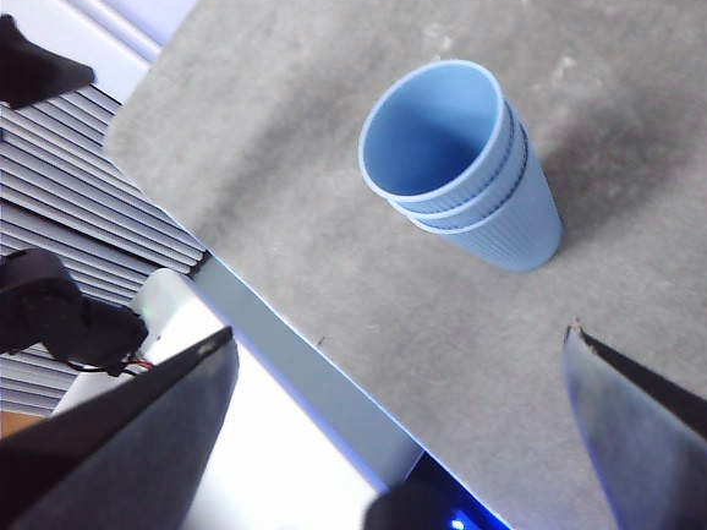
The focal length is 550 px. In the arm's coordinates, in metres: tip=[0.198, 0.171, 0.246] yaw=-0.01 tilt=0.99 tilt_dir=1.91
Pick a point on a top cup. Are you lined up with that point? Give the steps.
Top cup: at (433, 138)
Spot straight below the gripper: (588, 469)
Error right in the picture ~ -0.042 m
Error up in the picture ~ 0.174 m
Picture right, in the arm's axes = (cos(yaw), sin(yaw)) = (cos(-0.01), sin(-0.01)) = (1.000, -0.010)
Picture up, in the arm's axes = (-sin(yaw), cos(yaw)) = (0.010, 1.000)
Move = error right * picture right + error up * picture up = -0.042 * (1.000, -0.010) + 0.174 * (0.010, 1.000) = (-0.040, 0.174) m
Target = tip + move = (0.198, 0.171) + (-0.040, 0.174) = (0.158, 0.345) m
Length of the move = sqrt((-0.040)**2 + 0.174**2) = 0.179 m
Lined up (within 0.02 m)? 0.179 >= 0.02, so no
